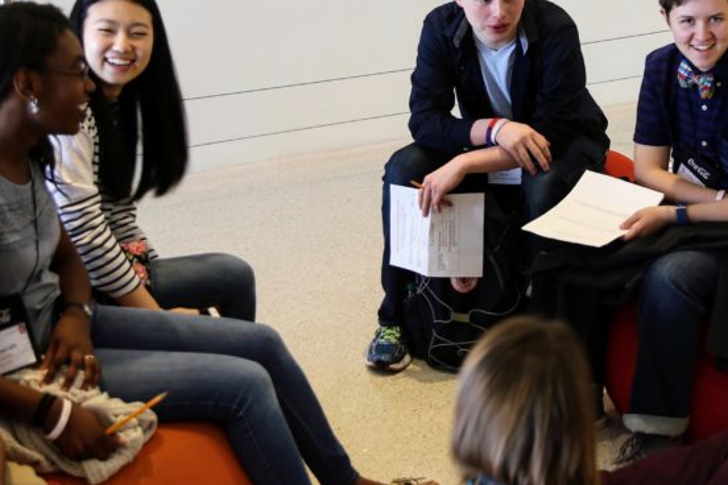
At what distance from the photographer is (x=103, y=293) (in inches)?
149

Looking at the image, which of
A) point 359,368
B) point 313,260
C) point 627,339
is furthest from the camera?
point 313,260

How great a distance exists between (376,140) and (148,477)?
448cm

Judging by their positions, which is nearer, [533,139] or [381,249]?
[533,139]

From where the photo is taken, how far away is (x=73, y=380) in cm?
325

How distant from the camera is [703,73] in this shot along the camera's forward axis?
401 centimetres

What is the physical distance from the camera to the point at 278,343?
357 centimetres

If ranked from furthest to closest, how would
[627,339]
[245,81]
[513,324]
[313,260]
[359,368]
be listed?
1. [245,81]
2. [313,260]
3. [359,368]
4. [627,339]
5. [513,324]

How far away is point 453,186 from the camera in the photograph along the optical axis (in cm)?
451

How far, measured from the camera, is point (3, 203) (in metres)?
3.23

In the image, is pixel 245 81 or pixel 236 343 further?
pixel 245 81

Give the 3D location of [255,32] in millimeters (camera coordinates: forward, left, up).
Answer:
(6991, 546, 1058)

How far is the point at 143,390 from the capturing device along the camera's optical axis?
10.8 feet

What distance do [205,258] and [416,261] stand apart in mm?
781

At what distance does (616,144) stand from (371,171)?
51.0 inches

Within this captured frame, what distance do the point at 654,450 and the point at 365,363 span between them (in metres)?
1.15

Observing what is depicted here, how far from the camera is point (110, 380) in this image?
130 inches

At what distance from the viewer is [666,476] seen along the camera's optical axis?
10.8 ft

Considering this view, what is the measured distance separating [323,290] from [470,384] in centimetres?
342

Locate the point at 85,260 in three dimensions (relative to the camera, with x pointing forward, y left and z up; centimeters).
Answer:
(374, 75, -5)

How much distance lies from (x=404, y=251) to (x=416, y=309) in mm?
238

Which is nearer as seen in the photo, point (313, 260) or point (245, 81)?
point (313, 260)

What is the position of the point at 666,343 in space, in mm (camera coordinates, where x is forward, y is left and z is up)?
(3849, -843, -281)
